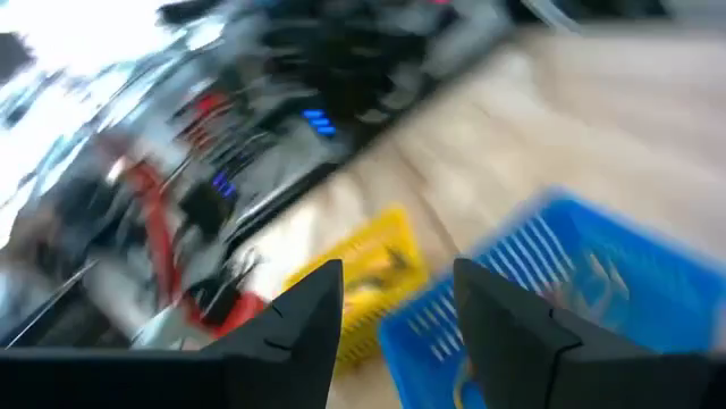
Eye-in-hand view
Tell me how the hand must move, in its own frame, to be at the blue basket at 567,283. (in m) Answer in a sentence.
Answer:
You'd move 0.127 meters right, 0.078 meters down and 0.120 meters forward.
